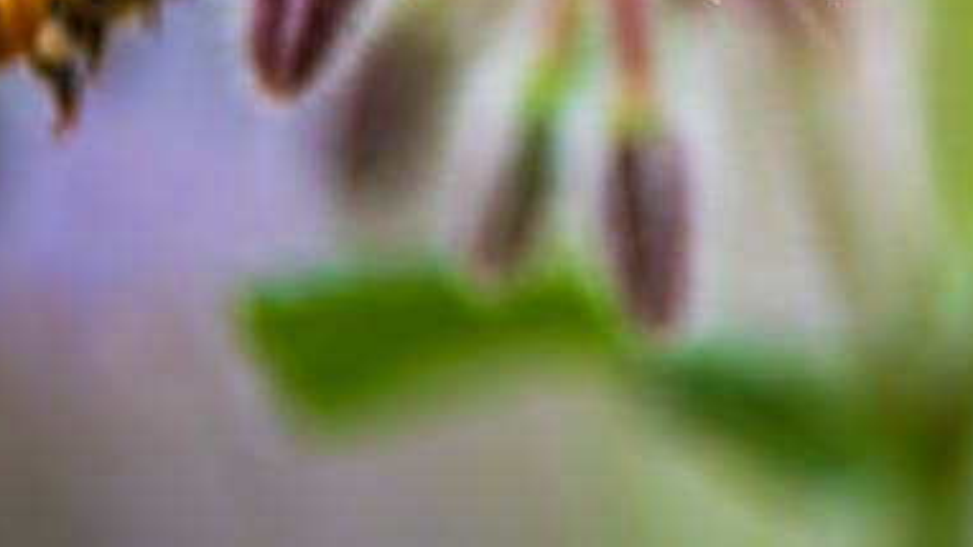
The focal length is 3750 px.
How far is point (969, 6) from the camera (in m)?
0.256
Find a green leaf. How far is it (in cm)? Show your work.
Pixel: (413, 329)
Edges: (245, 339), (617, 319)
Span in the image = √((617 - 245)² + (339 - 319)²) = 373 px
True span ≈ 2.1 cm
Distance from the camera = focal length × true span / span in the image = 3750 × 2.1 / 373 = 21.1 cm
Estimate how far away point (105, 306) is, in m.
0.275
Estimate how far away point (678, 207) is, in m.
0.191
